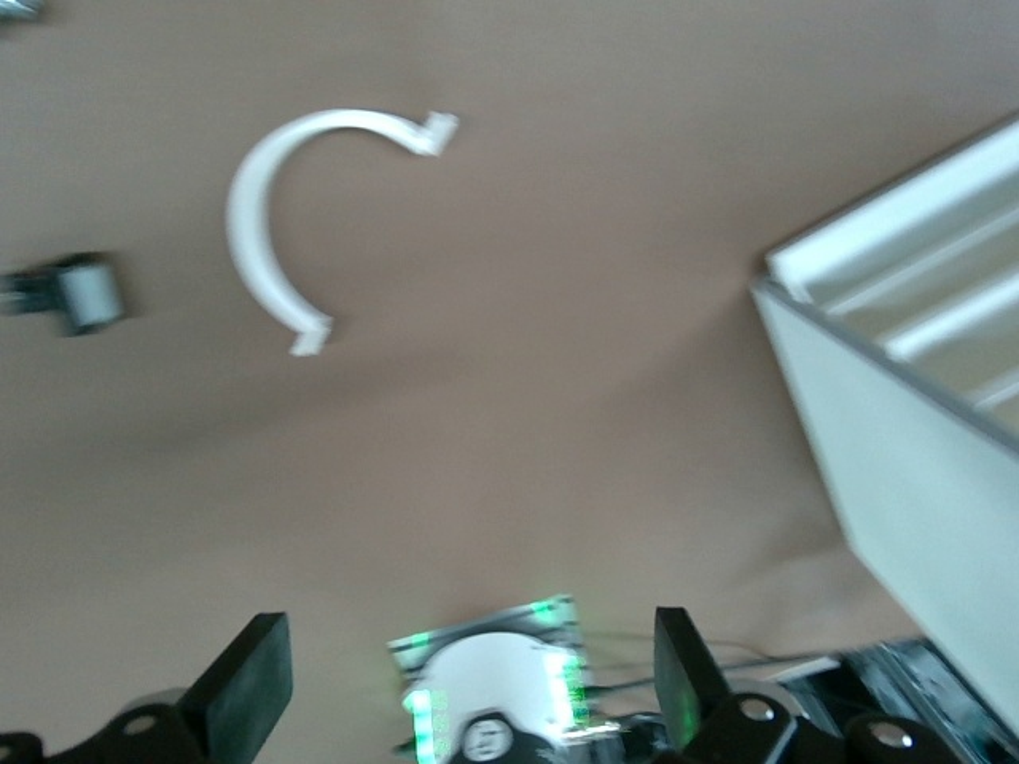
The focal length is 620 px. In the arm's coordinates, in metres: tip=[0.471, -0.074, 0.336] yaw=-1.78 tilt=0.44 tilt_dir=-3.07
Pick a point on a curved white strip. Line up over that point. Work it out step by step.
Curved white strip: at (425, 139)
Going straight down, the gripper lands at: (437, 251)
Gap right in the image ≈ -0.002 m
Gap up in the image ≈ 0.079 m
Image right, in the arm's axes = (cos(yaw), sin(yaw)) = (cos(-1.78), sin(-1.78)) = (-0.208, -0.978)
Image up, in the arm's axes = (-sin(yaw), cos(yaw)) = (0.978, -0.208)
Move = gap right · image right + gap up · image up = -0.002 · (-0.208, -0.978) + 0.079 · (0.978, -0.208) = (0.078, -0.014) m
Target = tip + move = (0.471, -0.074) + (0.078, -0.014) = (0.549, -0.088) m
Length of the move = √(0.078² + (-0.014)²) = 0.079 m
Lined up to begin with (within 0.02 m)? 0.079 ≥ 0.02, so no
